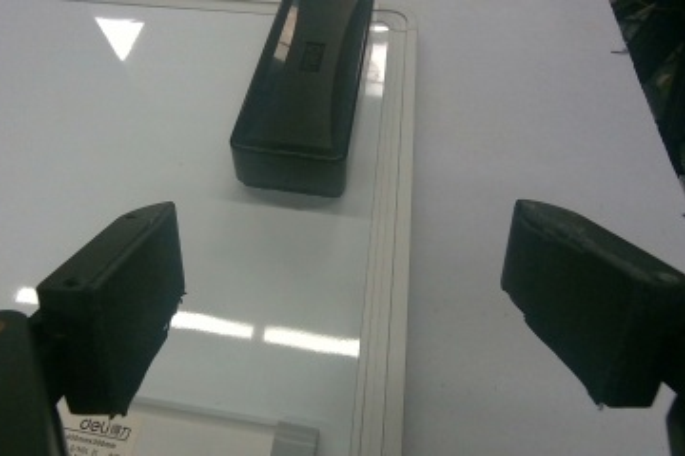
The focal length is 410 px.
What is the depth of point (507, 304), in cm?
17.0
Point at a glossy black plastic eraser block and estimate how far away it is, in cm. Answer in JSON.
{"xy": [290, 139], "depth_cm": 17.4}
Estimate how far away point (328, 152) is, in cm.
17.2
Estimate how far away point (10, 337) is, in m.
0.063
